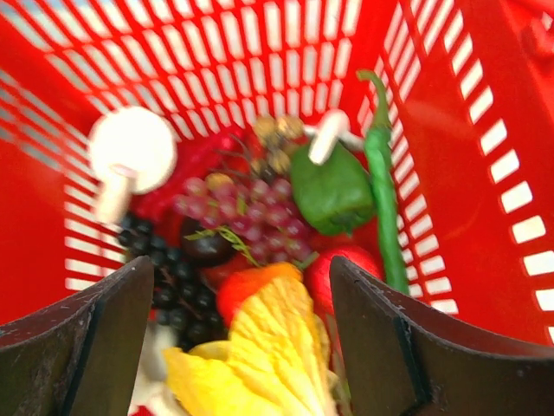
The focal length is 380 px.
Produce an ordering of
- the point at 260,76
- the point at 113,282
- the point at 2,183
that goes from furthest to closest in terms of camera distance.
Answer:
the point at 260,76
the point at 2,183
the point at 113,282

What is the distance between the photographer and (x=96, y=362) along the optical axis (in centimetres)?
8.8

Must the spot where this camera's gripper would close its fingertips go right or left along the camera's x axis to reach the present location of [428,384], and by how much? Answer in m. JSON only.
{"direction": "right", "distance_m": 0.043}

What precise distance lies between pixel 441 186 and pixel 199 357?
0.664ft

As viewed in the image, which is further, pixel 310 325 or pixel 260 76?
pixel 260 76

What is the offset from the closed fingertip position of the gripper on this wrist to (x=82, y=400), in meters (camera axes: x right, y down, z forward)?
(-0.029, 0.022, -0.068)

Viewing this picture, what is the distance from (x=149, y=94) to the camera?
32.8cm

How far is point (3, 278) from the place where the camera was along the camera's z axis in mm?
216

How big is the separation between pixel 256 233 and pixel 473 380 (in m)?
0.272

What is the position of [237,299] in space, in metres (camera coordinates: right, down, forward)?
(-0.032, 0.074, 0.300)

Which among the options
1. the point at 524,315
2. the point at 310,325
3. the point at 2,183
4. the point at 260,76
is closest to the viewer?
the point at 524,315

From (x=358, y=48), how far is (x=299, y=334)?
9.31 inches

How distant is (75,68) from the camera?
28.6cm

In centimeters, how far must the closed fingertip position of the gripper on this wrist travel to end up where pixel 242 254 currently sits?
19.1

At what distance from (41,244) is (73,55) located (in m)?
0.145

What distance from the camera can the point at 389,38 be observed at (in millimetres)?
287

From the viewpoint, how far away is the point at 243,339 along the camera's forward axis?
10.20 inches

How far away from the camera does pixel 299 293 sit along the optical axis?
0.963 ft

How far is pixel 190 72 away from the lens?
12.33 inches

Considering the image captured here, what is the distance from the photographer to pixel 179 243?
354 millimetres

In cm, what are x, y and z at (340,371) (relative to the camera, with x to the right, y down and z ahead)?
(5.2, 13.6, 31.4)

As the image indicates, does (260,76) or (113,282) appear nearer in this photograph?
(113,282)

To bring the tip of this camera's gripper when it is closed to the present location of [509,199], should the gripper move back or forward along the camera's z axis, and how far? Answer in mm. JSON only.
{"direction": "forward", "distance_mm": 39}

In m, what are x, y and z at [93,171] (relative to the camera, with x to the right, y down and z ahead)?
(-0.168, -0.034, 0.330)

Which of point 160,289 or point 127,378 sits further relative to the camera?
point 160,289

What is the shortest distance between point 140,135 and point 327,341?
24.2 centimetres

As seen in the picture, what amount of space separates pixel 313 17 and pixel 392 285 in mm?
220
